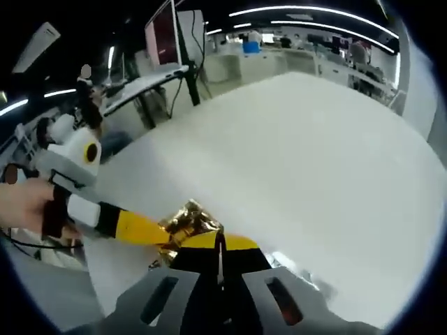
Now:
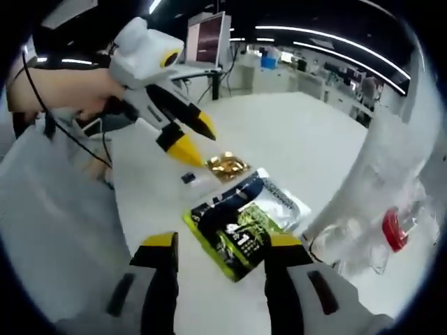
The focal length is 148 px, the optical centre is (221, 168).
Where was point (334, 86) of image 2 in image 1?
[324, 57]
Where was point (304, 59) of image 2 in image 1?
[287, 36]
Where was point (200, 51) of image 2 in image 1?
[161, 52]
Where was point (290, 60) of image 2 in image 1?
[272, 40]
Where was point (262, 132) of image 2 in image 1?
[262, 151]
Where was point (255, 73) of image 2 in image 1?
[240, 61]
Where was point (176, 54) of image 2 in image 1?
moved
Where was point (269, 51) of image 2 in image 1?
[249, 36]
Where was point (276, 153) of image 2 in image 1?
[289, 191]
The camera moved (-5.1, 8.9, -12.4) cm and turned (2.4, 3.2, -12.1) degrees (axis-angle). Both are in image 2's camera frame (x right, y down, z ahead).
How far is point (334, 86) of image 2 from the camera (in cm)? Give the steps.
Match in image 1: (324, 57)
Lens distortion: too large to triangulate
Depth by eye: about 253.8 cm
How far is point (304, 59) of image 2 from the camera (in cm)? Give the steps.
Match in image 1: (287, 36)
Lens distortion: too large to triangulate
Depth by eye: about 291.5 cm
